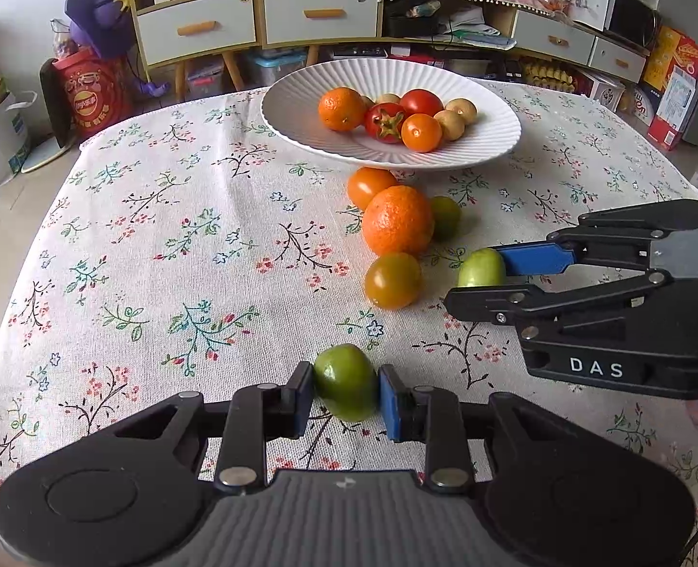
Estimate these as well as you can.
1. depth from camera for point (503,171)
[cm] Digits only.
27.0
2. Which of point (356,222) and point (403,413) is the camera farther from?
point (356,222)
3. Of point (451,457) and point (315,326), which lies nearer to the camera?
point (451,457)
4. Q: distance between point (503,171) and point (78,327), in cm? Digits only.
33.3
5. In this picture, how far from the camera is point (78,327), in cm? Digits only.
17.3
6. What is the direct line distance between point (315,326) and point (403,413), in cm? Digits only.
8.8
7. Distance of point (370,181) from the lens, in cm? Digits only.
21.9
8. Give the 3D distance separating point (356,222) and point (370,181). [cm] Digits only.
2.9
